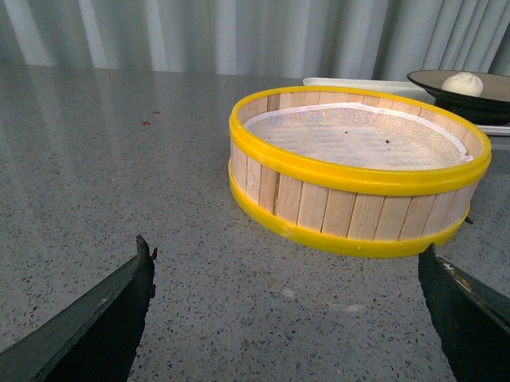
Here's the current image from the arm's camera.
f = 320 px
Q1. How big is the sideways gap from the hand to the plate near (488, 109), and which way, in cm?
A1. right 28.6 cm

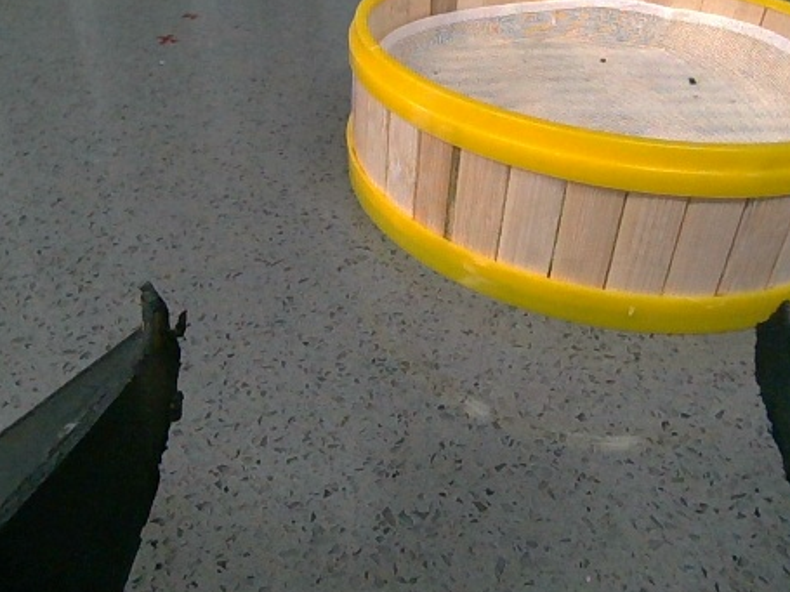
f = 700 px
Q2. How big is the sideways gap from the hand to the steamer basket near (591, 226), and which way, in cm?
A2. right 4.8 cm

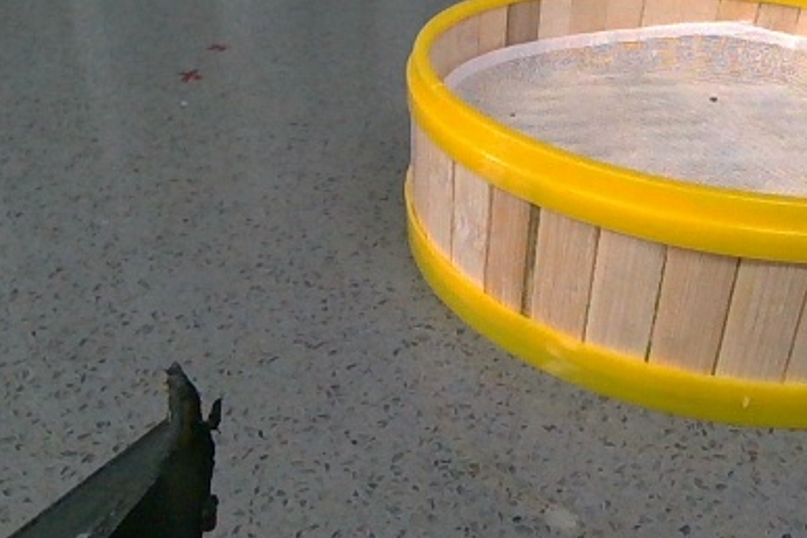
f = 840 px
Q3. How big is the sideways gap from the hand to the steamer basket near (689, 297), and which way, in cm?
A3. right 4.4 cm

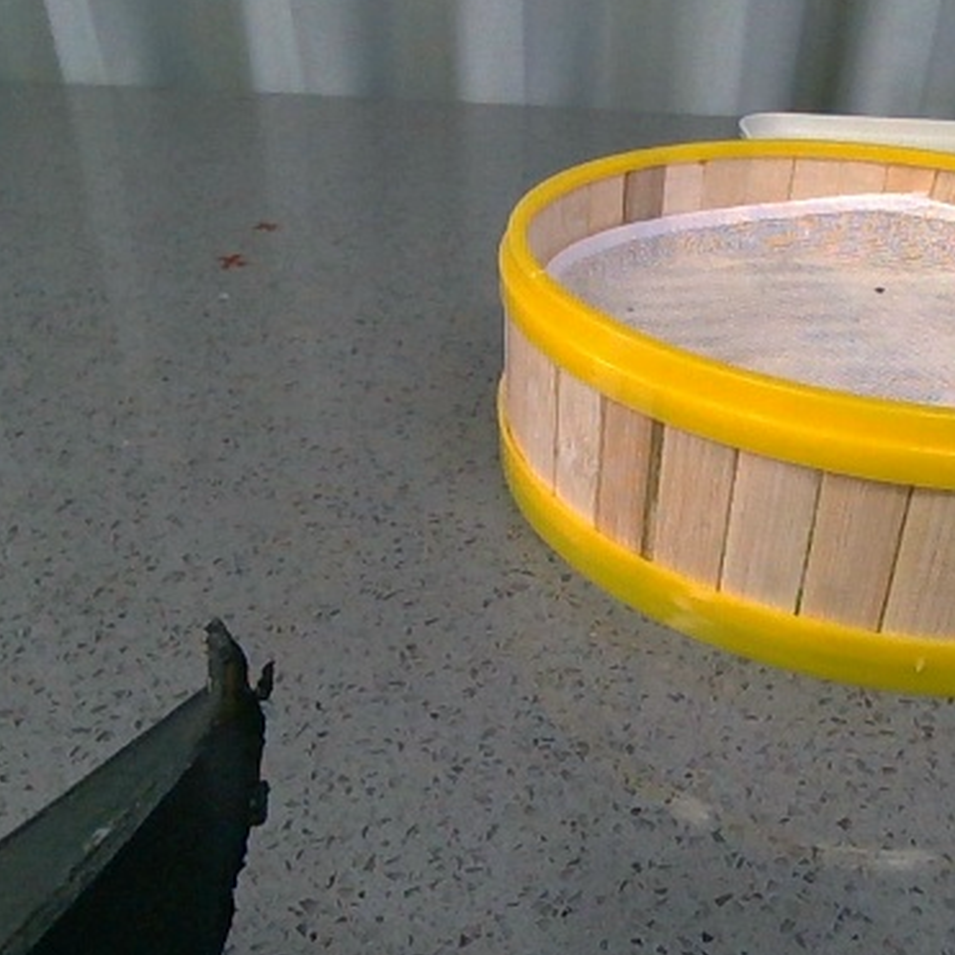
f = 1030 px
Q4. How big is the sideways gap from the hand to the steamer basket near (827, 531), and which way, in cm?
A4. right 3.9 cm

